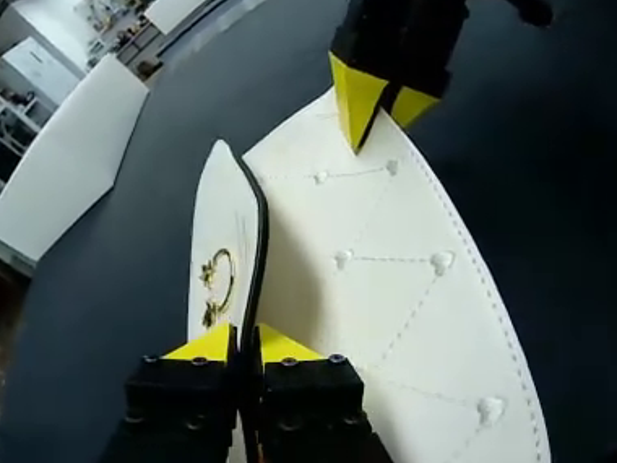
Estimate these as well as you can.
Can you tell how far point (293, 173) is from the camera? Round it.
The camera is 6 inches from point (293, 173).
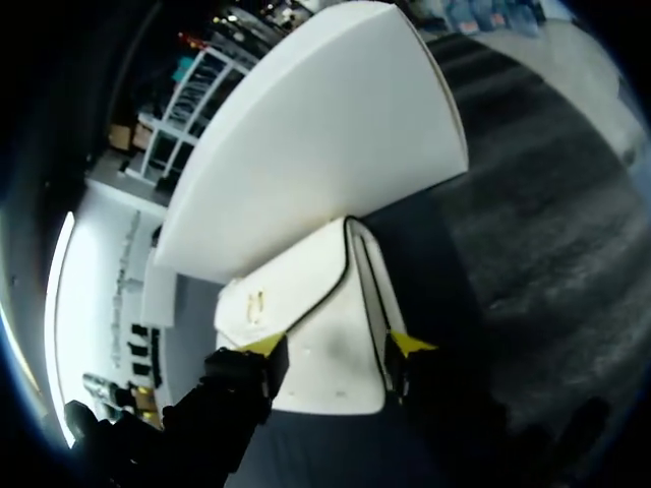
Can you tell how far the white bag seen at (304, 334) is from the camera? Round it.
The camera is 5 inches from the white bag seen at (304, 334).
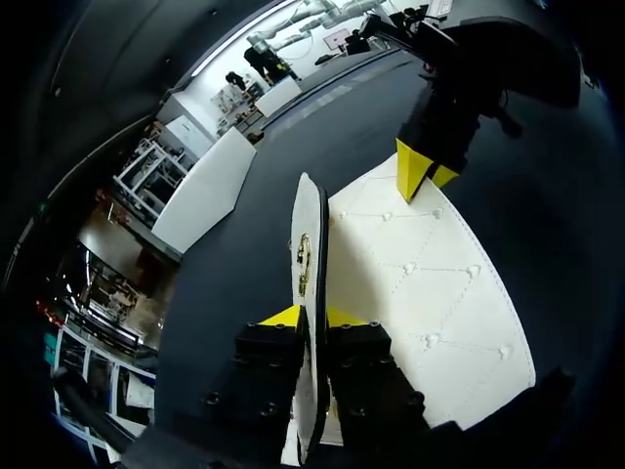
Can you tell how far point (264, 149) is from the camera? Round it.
The camera is 28 inches from point (264, 149).
